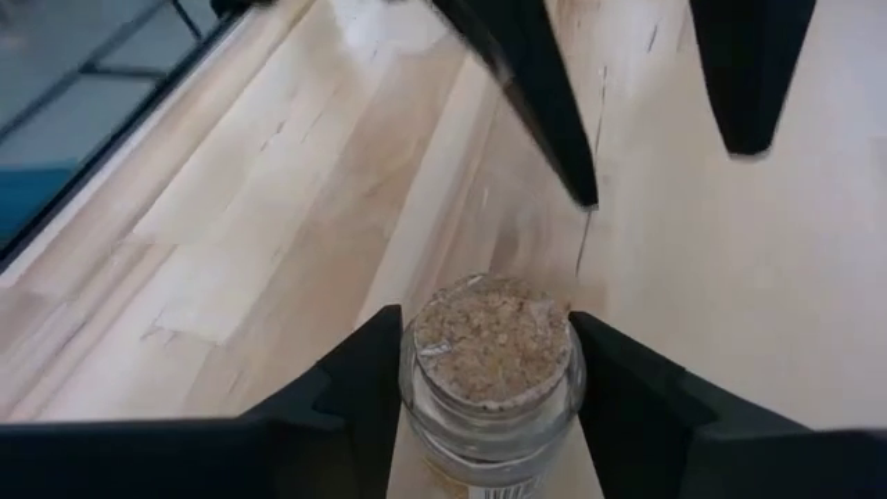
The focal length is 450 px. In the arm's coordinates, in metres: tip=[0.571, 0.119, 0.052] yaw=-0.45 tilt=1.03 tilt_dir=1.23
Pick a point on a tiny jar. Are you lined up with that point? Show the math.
Tiny jar: pixel (491, 363)
Going straight down, the gripper lands at: (489, 329)
Gap right in the image ≈ 0.001 m
Gap up in the image ≈ -0.018 m
Image right, in the arm's axes = (cos(yaw), sin(yaw)) = (cos(-0.45), sin(-0.45)) = (0.900, -0.435)
Image up, in the arm's axes = (-sin(yaw), cos(yaw)) = (0.435, 0.900)
Move = gap right × image right + gap up × image up = 0.001 × (0.900, -0.435) + (-0.018) × (0.435, 0.900) = (-0.007, -0.017) m
Target = tip + move = (0.571, 0.119) + (-0.007, -0.017) = (0.564, 0.102) m
Length of the move = √((-0.007)² + (-0.017)²) = 0.018 m
Lined up (within 0.02 m)? 0.018 < 0.02, so yes
